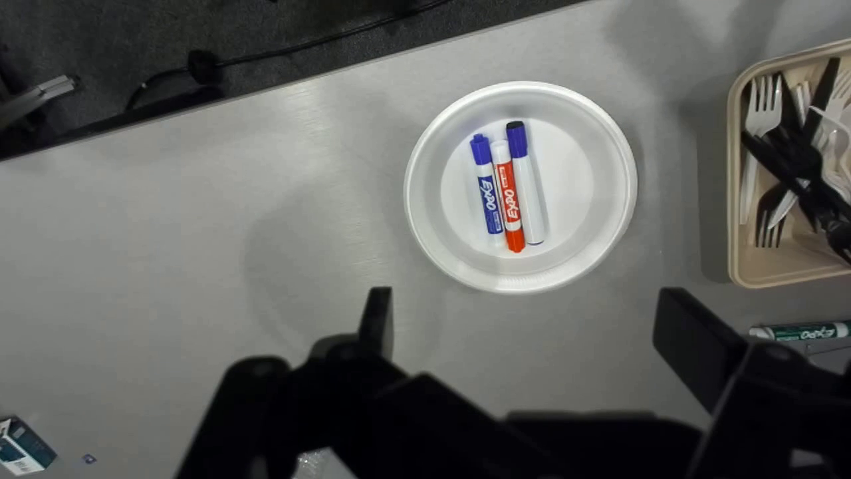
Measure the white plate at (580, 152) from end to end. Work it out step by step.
Real size ≈ 22.2 cm
Edge pixels: (404, 187), (636, 187)
Size in the image = 636 - 404 = 232 px
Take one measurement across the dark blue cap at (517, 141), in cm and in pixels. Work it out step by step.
Real size ≈ 3.4 cm
Edge pixels: (513, 121), (520, 157)
Size in the image = sqrt((520 - 513)^2 + (157 - 121)^2) = 37 px
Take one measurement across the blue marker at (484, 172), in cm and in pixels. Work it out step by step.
Real size ≈ 10.9 cm
Edge pixels: (477, 133), (497, 237)
Size in the image = sqrt((497 - 477)^2 + (237 - 133)^2) = 106 px
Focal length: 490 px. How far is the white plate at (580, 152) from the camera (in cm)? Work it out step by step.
Depth = focal length * real size / size in the image = 490 * 22.2 / 232 = 46.9 cm
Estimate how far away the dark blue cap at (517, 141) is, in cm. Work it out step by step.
Depth = focal length * real size / size in the image = 490 * 3.4 / 37 = 45.0 cm
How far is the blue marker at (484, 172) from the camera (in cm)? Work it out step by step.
Depth = focal length * real size / size in the image = 490 * 10.9 / 106 = 50.4 cm
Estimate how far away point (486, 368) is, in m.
0.62
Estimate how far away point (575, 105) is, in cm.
43.2
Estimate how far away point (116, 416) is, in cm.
71.7
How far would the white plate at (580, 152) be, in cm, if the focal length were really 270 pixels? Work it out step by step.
Depth = focal length * real size / size in the image = 270 * 22.2 / 232 = 25.8 cm
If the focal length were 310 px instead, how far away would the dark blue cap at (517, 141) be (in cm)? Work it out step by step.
Depth = focal length * real size / size in the image = 310 * 3.4 / 37 = 28.5 cm
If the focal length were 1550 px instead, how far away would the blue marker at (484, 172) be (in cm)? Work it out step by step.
Depth = focal length * real size / size in the image = 1550 * 10.9 / 106 = 159.4 cm
